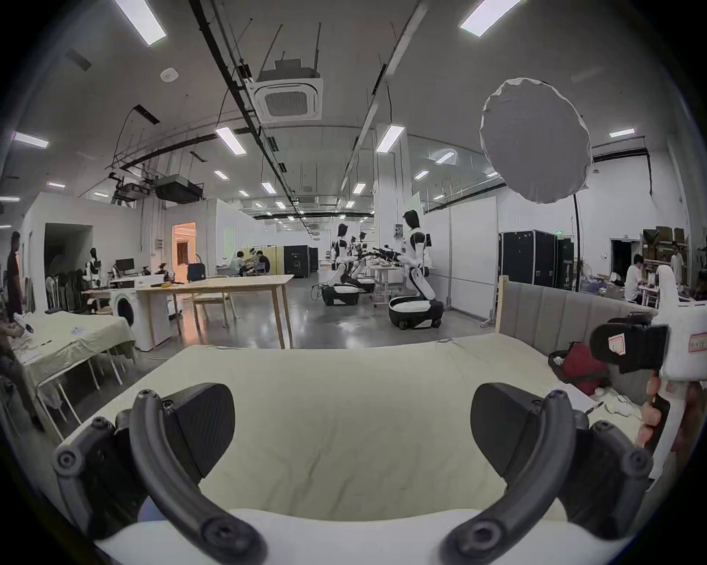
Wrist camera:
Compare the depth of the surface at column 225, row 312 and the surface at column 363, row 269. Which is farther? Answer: The surface at column 363, row 269
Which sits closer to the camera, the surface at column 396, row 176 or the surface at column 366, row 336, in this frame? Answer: The surface at column 366, row 336
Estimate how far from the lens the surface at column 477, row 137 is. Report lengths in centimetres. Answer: About 508 centimeters
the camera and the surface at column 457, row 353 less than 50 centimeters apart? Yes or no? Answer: No
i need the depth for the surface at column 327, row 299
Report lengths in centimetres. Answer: About 388 centimeters
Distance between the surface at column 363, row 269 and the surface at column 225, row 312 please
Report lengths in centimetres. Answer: About 357 centimeters
